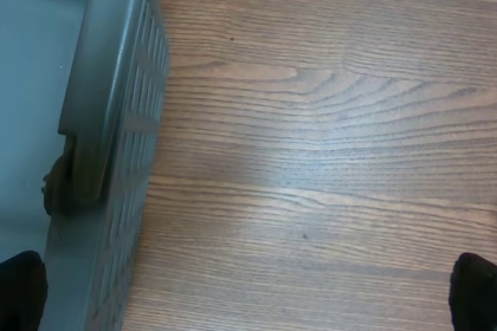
Test item: indicate whether the grey basket at column 17, row 44 is located left or right of the gripper.
left
What distance separates the grey basket at column 17, row 44 from the camera in centimetres? Don't use digits.
thirty-nine centimetres
